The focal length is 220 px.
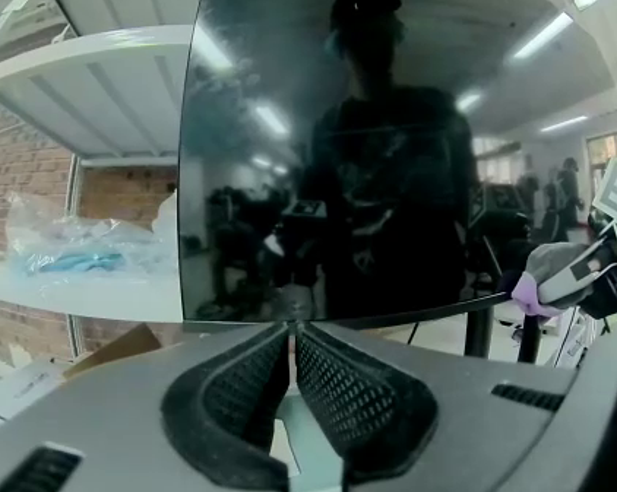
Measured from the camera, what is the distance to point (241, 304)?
0.700 feet

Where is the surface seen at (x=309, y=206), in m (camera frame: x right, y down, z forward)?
(0.001, -0.037, 0.204)

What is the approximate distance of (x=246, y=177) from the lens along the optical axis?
0.658 feet

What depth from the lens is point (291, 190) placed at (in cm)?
20.5

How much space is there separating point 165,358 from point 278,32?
12.21 inches

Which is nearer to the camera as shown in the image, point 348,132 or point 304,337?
point 304,337

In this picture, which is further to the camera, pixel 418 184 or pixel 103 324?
pixel 103 324

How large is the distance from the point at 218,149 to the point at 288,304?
169 millimetres

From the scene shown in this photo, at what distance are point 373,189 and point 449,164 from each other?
0.093 meters

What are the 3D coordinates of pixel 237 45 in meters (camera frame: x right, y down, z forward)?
(-0.078, -0.226, 0.180)

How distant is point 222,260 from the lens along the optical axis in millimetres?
207

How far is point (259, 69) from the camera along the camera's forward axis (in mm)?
187

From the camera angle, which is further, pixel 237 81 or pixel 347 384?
pixel 237 81

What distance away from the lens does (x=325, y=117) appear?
0.199 meters

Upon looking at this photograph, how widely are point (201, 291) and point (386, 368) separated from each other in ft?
0.636

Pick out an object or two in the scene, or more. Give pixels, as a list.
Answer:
- cloth (528, 289)

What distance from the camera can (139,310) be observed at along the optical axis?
0.227 meters

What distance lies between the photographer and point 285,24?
0.181 meters
